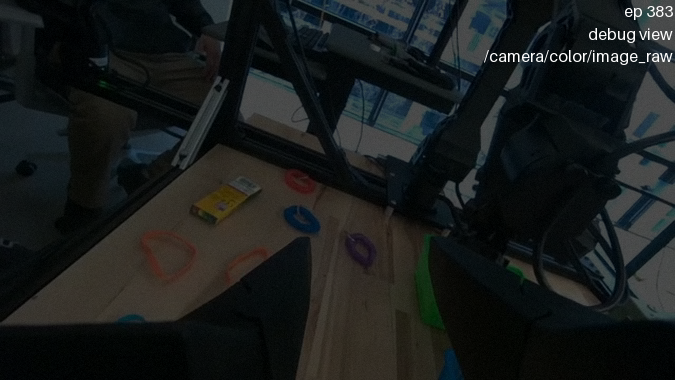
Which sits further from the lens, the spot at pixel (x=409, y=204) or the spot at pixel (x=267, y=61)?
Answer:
the spot at pixel (x=267, y=61)
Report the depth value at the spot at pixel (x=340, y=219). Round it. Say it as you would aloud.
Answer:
fifty-two centimetres
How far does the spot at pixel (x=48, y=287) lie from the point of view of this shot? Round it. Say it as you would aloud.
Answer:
twenty-eight centimetres
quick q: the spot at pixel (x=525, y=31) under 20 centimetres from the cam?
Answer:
no
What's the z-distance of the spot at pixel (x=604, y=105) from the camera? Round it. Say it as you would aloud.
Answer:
twenty-five centimetres
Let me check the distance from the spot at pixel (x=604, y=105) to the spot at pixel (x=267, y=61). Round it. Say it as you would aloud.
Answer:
eighty-six centimetres
